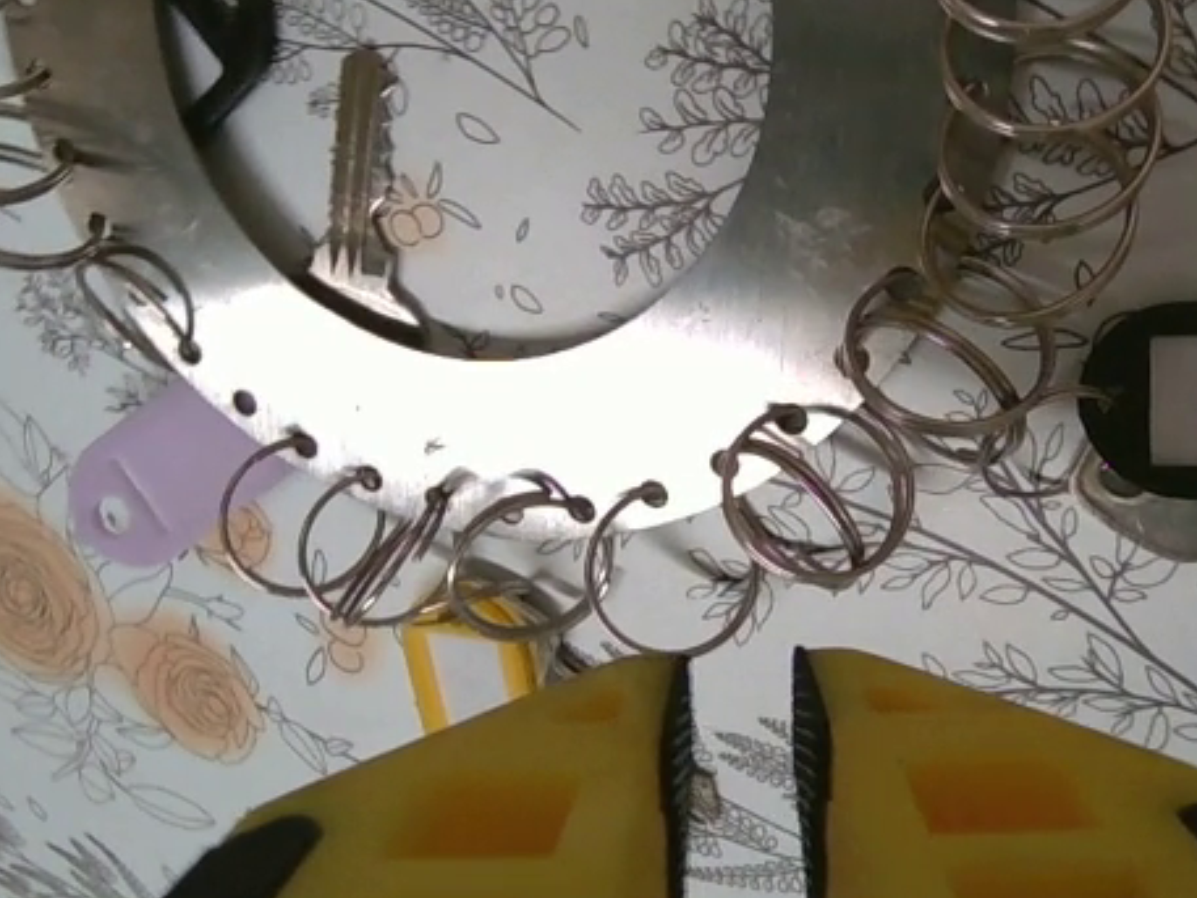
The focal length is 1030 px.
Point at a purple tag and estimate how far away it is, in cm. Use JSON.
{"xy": [150, 480], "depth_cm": 15.7}
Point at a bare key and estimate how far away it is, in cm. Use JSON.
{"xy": [352, 263], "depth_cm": 14.6}
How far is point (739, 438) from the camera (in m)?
0.132
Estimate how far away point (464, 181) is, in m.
0.138
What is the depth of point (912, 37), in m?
0.113
